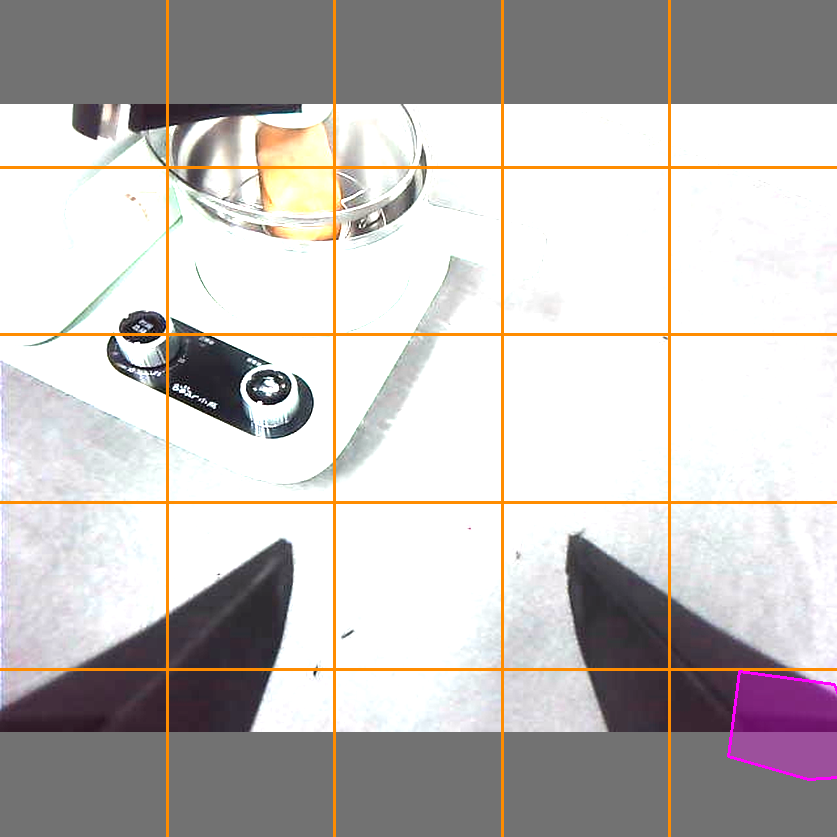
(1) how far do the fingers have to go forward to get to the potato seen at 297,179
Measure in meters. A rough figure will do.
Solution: Approximately 0.28 m.
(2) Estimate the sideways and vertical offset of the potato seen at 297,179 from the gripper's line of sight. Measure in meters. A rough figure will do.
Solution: Left: 0.08 m and up: 0.08 m.
